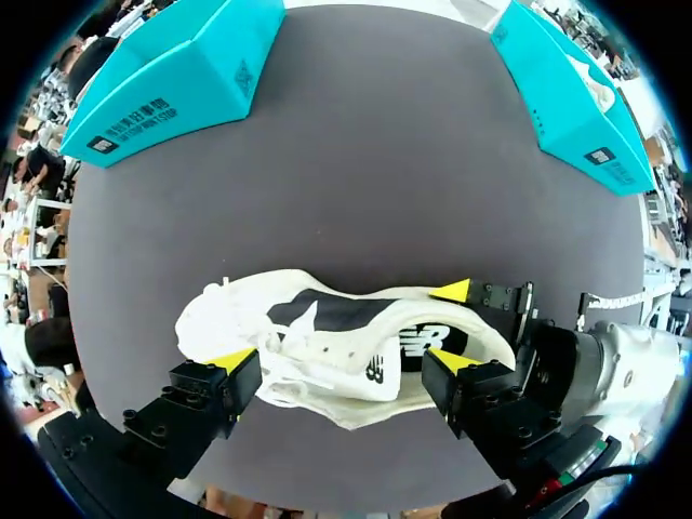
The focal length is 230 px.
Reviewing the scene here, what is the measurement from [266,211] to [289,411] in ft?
0.753

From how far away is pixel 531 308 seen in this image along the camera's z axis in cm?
14.9

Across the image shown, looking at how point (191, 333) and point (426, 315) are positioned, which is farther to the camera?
point (191, 333)

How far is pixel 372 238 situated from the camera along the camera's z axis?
22.1 centimetres

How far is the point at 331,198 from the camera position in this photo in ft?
0.727

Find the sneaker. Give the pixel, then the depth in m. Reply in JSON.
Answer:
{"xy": [346, 346], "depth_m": 0.128}

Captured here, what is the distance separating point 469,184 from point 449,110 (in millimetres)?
103

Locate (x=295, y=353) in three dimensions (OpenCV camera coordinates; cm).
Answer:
(-3.1, 5.7, 13.8)

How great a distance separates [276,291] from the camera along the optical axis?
183mm

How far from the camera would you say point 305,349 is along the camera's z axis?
0.137 meters

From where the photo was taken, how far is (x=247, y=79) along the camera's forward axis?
18.8cm

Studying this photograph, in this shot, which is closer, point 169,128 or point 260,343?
point 260,343

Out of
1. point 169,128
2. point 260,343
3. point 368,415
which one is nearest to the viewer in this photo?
point 368,415

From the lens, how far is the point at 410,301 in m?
0.159

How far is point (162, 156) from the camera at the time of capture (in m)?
0.226

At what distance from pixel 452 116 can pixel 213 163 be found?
0.298 meters

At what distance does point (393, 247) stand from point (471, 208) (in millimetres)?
103

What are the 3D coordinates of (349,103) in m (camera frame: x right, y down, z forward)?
(0.007, -0.188, 0.219)
